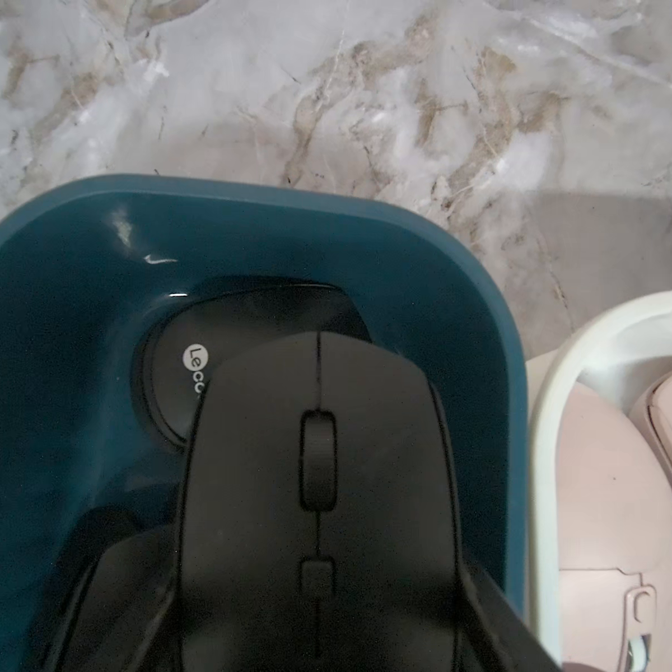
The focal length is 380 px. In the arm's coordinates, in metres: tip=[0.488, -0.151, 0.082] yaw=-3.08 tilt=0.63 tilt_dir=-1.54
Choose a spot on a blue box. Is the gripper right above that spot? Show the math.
Blue box: pixel (7, 360)
Spot straight below the gripper: (305, 563)
Gap right in the picture ≈ -0.095 m
Gap up in the picture ≈ 0.051 m
Picture right, in the arm's axes = (cos(yaw), sin(yaw)) = (cos(-3.08), sin(-3.08)) = (-0.998, -0.062)
Picture up, in the arm's axes = (-sin(yaw), cos(yaw)) = (0.062, -0.998)
Move = gap right × picture right + gap up × picture up = -0.095 × (-0.998, -0.062) + 0.051 × (0.062, -0.998) = (0.098, -0.045) m
Goal = tip + move = (0.488, -0.151) + (0.098, -0.045) = (0.586, -0.196) m
Distance to move = √(0.098² + (-0.045)²) = 0.108 m
Lined up (within 0.02 m)? 0.108 ≥ 0.02, so no
